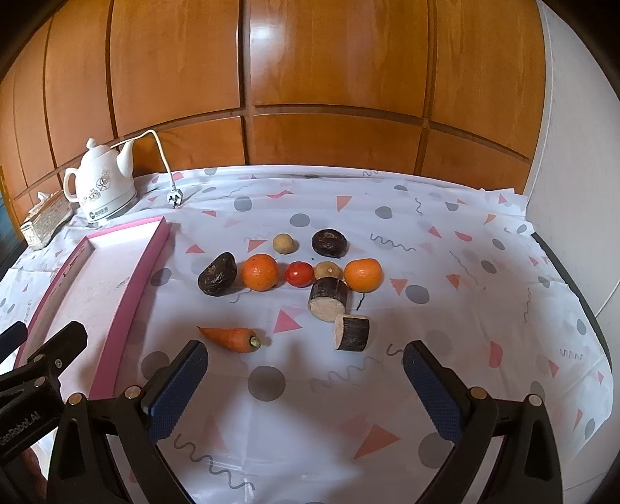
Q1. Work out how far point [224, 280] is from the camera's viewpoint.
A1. about 22.6 cm

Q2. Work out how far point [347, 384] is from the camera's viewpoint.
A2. about 17.2 cm

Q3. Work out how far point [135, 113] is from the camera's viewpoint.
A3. about 37.2 cm

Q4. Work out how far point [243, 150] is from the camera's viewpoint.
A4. about 46.3 cm

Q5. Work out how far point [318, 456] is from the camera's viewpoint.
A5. about 12.7 cm

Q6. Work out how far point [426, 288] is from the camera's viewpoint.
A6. about 25.4 cm

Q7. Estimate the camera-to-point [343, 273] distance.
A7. about 25.1 cm

